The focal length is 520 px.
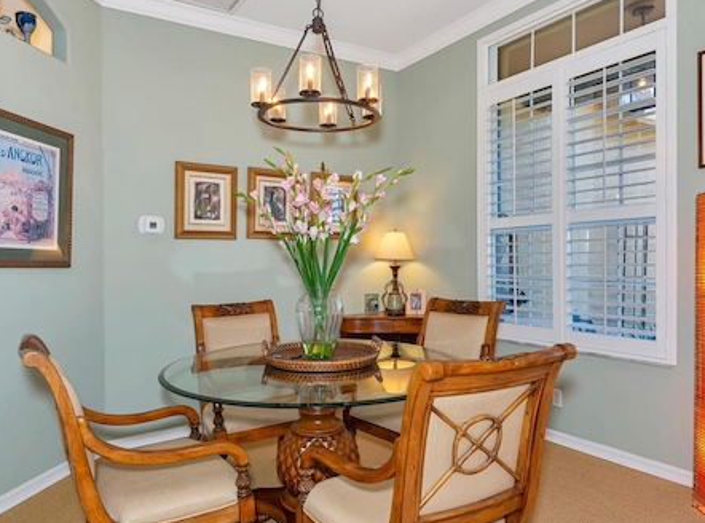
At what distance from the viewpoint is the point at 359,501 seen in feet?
5.12

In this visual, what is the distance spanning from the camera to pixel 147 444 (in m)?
3.37

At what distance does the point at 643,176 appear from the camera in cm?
306

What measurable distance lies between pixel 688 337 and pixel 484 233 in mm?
1497

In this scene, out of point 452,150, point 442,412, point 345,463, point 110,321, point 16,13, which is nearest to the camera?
point 442,412

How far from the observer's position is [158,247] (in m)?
3.49

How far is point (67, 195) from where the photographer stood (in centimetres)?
295

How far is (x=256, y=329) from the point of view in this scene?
10.0ft

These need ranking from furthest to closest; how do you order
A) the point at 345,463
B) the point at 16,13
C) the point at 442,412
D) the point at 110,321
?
the point at 110,321 > the point at 16,13 > the point at 345,463 > the point at 442,412

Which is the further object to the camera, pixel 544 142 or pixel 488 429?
pixel 544 142

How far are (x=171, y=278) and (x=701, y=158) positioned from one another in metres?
3.20

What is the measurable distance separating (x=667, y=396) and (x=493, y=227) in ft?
5.08

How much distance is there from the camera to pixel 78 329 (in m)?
3.04

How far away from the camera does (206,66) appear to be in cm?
370

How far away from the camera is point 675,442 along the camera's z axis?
114 inches

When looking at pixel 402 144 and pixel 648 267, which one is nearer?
pixel 648 267

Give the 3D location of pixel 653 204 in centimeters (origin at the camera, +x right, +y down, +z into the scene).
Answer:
(166, -31, 299)

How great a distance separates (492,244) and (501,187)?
42 cm

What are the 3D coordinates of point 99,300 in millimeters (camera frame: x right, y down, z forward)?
(-1625, 252, 3236)

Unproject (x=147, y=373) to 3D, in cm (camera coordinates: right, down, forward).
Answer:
(-140, 77, 345)

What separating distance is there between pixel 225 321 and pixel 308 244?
3.26 feet

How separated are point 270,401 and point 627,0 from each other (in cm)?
309

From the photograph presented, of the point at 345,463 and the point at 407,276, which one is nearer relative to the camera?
the point at 345,463
